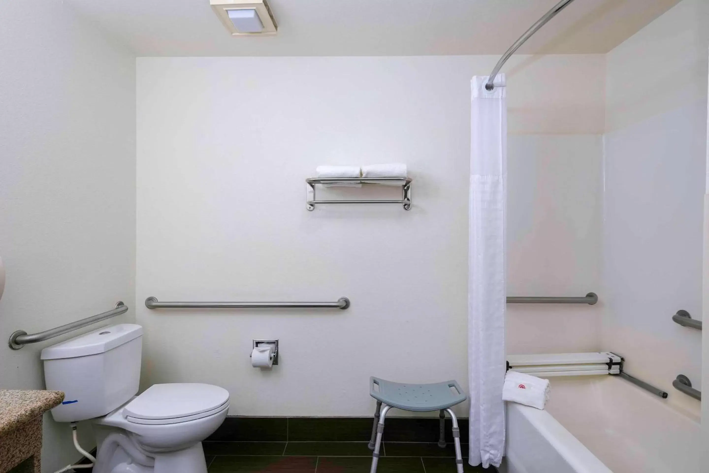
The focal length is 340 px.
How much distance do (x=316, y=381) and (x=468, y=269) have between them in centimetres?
108

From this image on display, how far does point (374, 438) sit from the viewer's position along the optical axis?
5.87 ft

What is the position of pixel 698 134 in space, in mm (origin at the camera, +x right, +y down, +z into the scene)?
(1458, -435, 1457)

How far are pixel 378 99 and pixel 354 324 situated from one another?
130 centimetres

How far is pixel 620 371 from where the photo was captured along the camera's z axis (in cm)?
182

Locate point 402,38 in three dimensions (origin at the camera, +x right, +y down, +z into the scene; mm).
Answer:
(250, -1025, 1774)

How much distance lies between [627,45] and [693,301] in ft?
4.33

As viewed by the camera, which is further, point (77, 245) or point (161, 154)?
point (161, 154)

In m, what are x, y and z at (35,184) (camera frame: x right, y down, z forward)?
(-1.29, -0.21, 1.39)

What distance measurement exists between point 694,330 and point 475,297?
895mm

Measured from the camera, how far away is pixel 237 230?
197 centimetres

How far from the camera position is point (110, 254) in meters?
1.78

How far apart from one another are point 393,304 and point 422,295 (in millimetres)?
174

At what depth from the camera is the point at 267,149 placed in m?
1.97

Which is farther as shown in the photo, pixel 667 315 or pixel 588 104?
pixel 588 104

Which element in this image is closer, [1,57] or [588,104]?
[1,57]

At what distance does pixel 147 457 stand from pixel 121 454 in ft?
0.47

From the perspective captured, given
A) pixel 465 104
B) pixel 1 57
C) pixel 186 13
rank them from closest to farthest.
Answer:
1. pixel 1 57
2. pixel 186 13
3. pixel 465 104

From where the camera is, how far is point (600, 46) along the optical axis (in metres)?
1.86

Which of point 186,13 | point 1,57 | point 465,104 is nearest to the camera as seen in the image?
point 1,57

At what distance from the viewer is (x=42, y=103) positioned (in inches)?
55.5

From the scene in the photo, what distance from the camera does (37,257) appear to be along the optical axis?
1397 millimetres

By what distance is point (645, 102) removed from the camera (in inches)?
67.1
